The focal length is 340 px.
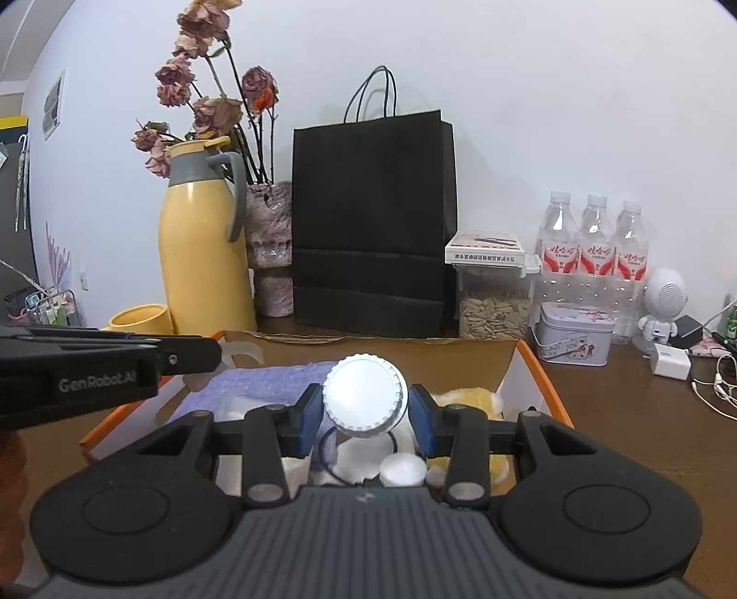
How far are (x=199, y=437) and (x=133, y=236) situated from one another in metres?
1.142

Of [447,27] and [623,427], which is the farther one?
[447,27]

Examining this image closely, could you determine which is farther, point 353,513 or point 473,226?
point 473,226

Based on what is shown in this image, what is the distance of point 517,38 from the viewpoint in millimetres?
390

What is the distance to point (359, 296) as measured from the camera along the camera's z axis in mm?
520

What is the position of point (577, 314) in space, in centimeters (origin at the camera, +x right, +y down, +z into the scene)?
(28.1, 0.9, 39.9)

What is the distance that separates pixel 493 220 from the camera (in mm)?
515

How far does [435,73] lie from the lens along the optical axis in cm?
46.7

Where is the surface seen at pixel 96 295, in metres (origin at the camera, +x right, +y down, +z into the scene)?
(-1.187, -0.056, 1.161)

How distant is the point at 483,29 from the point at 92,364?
641mm

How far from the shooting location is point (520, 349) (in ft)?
1.003

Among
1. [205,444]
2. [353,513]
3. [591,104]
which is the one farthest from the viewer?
[591,104]

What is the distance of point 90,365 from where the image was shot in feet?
0.234

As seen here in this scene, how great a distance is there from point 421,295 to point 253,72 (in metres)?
0.417

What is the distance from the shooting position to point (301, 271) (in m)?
0.553

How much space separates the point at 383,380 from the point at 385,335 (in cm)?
37.5

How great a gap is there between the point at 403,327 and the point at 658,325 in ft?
1.367

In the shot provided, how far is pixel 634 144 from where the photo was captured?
37.4 centimetres

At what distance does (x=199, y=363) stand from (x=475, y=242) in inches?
14.55

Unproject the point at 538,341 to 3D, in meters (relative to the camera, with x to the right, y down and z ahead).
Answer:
(0.235, 0.046, 0.432)

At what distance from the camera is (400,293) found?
0.491 metres

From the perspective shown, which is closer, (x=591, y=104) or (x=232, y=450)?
(x=232, y=450)

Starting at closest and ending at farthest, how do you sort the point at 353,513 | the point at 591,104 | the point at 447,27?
the point at 353,513, the point at 591,104, the point at 447,27
